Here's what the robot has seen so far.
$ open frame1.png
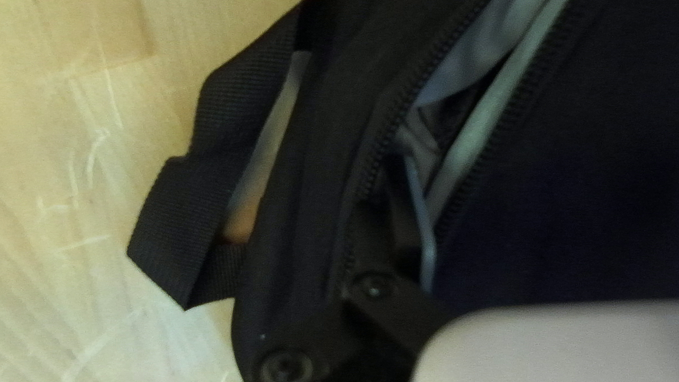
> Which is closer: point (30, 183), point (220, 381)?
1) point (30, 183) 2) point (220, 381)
1) point (30, 183)
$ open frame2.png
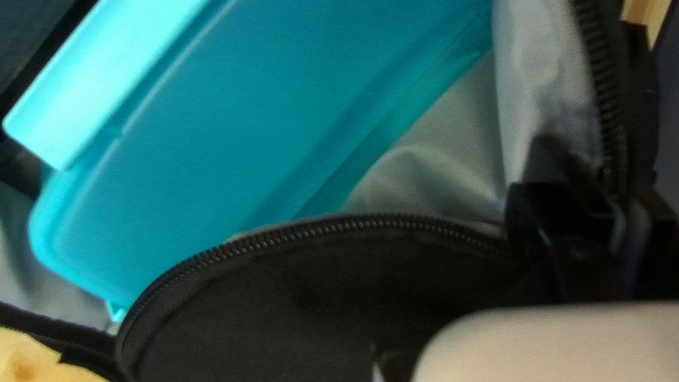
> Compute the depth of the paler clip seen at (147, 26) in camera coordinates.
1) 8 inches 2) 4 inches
1) 8 inches
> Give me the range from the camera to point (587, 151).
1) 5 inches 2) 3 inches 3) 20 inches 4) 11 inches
1) 5 inches
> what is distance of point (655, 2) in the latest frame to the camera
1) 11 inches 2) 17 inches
2) 17 inches
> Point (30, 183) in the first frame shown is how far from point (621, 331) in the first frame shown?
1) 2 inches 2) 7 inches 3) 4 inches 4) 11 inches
2) 7 inches
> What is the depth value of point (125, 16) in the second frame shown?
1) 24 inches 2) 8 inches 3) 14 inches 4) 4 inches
2) 8 inches
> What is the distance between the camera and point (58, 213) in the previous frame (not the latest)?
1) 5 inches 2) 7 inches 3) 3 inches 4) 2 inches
2) 7 inches
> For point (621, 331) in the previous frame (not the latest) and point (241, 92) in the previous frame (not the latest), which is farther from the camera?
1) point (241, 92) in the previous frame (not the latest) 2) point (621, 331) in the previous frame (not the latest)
1) point (241, 92) in the previous frame (not the latest)
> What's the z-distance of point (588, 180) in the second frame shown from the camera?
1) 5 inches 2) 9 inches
1) 5 inches
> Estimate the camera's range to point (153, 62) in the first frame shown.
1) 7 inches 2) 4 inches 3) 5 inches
1) 7 inches
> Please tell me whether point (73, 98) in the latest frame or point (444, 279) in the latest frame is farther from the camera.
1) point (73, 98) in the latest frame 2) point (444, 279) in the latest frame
1) point (73, 98) in the latest frame
